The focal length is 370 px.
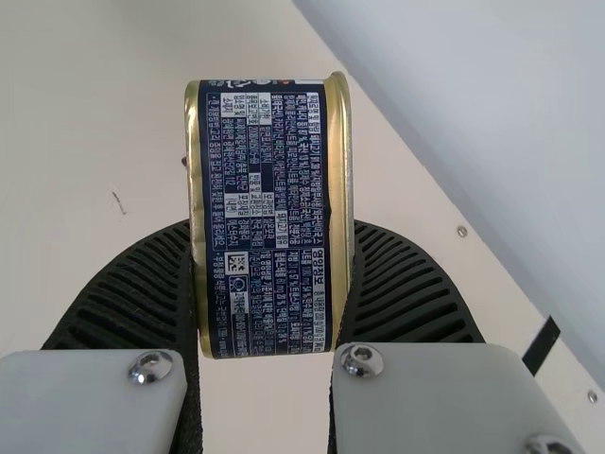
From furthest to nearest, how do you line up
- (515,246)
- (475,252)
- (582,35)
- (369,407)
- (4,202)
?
(515,246), (475,252), (582,35), (4,202), (369,407)

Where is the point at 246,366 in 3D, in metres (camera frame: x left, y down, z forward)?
(0.051, 0.125, 0.331)

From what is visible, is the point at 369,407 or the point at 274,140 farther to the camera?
the point at 274,140

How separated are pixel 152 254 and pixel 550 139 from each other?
0.45m

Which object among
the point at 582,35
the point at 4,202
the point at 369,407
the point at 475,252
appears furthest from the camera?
the point at 475,252

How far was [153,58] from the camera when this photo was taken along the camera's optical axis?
0.39m

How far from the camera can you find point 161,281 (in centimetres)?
9.2

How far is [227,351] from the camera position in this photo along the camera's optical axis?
0.10 m

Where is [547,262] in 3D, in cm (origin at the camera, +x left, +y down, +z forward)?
(-32.1, 4.7, 48.3)

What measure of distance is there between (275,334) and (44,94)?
0.37 m

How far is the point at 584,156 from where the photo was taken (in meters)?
0.39

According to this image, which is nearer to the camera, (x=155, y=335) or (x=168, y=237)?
(x=155, y=335)

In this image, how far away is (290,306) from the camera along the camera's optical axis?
10.4 cm

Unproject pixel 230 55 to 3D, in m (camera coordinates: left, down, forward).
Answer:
(0.084, -0.198, 0.427)

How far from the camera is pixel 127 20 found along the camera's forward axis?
396 millimetres

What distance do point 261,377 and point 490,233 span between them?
1.228 feet

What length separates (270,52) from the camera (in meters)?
0.45

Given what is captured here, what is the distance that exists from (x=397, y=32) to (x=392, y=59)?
0.03 meters

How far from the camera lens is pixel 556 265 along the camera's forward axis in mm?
476

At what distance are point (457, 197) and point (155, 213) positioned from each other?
15.72 inches

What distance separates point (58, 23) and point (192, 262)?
1.329 feet

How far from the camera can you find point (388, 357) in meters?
0.06

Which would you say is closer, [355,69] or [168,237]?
[168,237]
